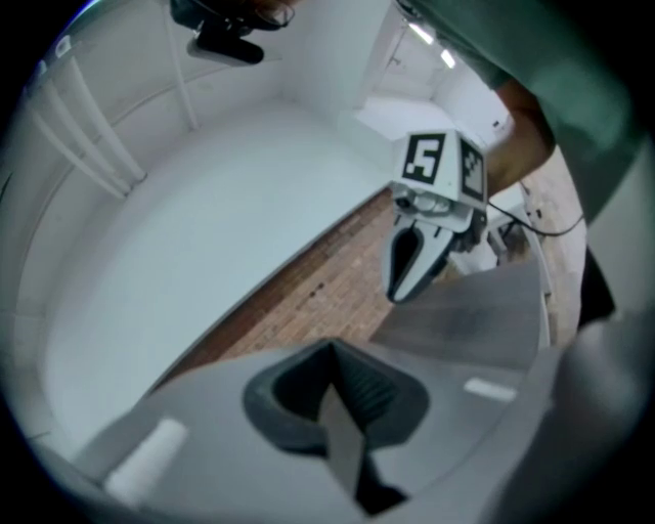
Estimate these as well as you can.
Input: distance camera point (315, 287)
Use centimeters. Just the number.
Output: 88.3
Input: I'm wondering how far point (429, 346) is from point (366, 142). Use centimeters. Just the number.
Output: 142.7
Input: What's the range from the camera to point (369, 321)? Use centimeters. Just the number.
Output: 89.6
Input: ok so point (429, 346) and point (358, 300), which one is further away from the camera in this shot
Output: point (358, 300)
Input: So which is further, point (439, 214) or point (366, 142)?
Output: point (366, 142)
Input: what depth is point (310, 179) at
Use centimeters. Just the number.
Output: 92.2
